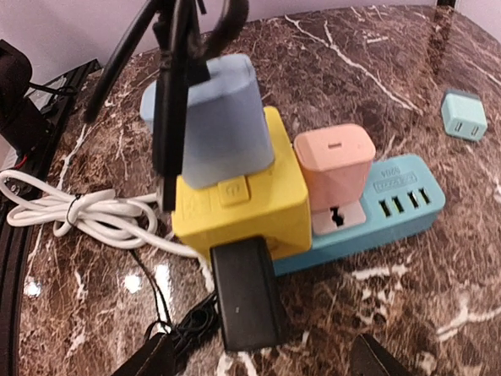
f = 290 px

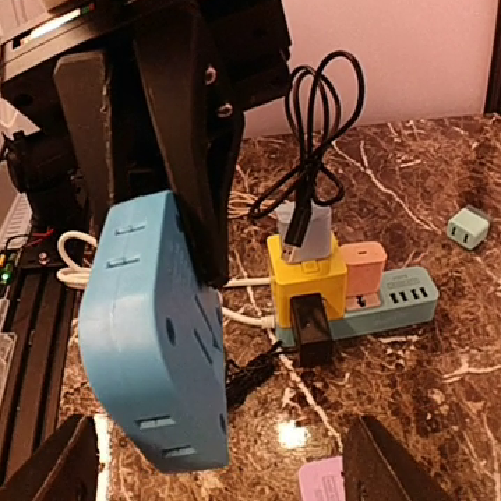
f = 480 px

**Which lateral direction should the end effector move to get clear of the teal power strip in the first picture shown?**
left

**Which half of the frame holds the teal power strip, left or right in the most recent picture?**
right

